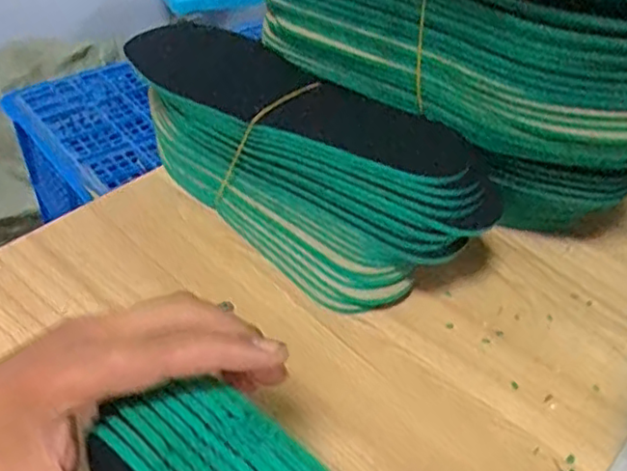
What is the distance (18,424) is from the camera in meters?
0.231

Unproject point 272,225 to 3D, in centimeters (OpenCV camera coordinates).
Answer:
(-2.8, -0.7, 42.6)

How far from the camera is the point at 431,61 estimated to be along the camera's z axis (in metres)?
0.375

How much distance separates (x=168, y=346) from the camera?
23.2cm

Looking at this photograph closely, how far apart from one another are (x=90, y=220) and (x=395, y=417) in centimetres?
25.8

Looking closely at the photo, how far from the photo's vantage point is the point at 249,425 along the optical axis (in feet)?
0.773

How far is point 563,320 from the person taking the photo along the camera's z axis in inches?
15.95

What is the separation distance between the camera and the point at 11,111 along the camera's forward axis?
1.011 meters

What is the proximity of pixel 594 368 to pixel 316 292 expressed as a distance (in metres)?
0.174

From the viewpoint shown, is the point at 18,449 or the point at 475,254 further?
the point at 475,254

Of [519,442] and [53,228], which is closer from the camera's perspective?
[519,442]

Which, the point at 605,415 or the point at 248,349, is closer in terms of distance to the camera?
the point at 248,349

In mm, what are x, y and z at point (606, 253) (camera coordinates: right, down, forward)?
(211, 13, 456)

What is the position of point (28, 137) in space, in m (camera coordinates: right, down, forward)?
(-0.468, -0.161, 1.038)

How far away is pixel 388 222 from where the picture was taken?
0.379 m

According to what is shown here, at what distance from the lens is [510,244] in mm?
453

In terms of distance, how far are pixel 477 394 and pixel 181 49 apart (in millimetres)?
325

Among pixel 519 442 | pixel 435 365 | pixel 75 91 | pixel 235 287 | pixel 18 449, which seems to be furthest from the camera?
pixel 75 91

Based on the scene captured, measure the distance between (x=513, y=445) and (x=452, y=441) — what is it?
3.2 centimetres

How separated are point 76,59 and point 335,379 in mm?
1125

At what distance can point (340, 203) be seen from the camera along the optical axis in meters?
0.388

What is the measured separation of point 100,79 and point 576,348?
0.874 meters

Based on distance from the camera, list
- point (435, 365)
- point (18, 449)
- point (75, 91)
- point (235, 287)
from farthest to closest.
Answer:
1. point (75, 91)
2. point (235, 287)
3. point (435, 365)
4. point (18, 449)
